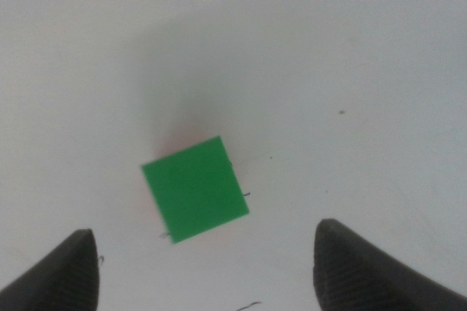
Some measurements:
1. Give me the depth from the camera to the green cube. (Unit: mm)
207 millimeters
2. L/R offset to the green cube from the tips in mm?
left: 7 millimeters
